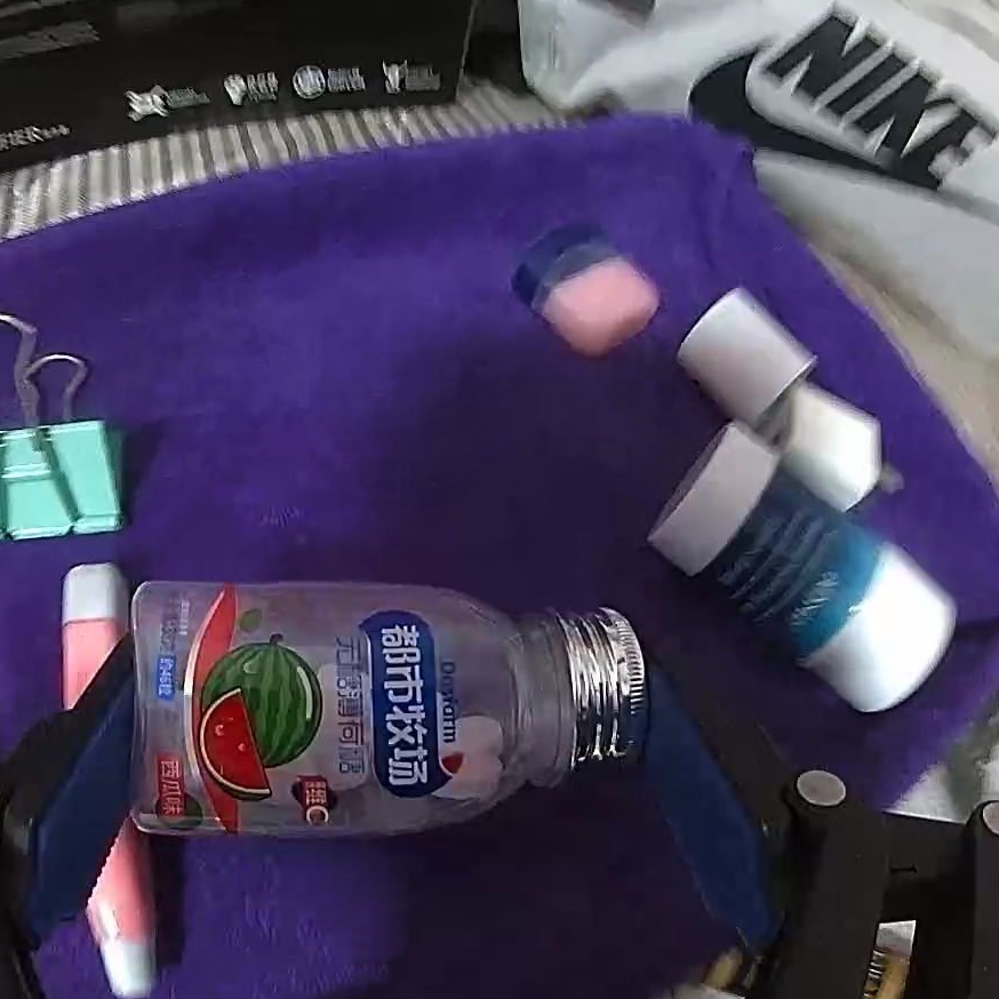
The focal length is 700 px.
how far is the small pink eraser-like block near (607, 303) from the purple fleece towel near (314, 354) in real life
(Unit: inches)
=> ~3.3 in
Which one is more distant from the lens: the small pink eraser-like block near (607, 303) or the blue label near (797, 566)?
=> The small pink eraser-like block is deeper.
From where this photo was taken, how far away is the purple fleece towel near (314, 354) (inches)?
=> Roughly 7.3 in.
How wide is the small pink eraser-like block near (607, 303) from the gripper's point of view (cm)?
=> 2.3 cm wide.
